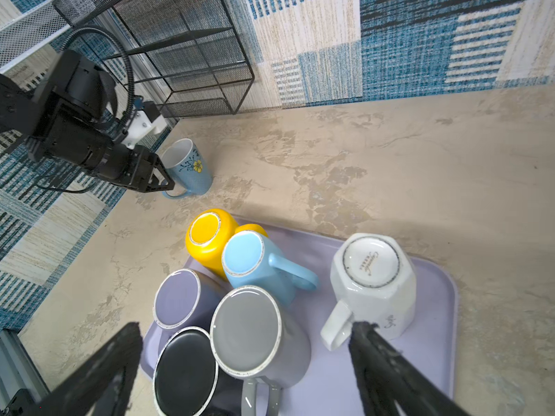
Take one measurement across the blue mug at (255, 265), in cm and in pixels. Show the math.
Actual size: about 11.9 cm
Endpoints: (226, 244), (295, 295)
Size in the image = sqrt((295 - 226)^2 + (295 - 244)^2) = 86 px
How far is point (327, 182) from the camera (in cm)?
42.1
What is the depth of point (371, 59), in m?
0.463
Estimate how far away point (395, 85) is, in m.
0.478
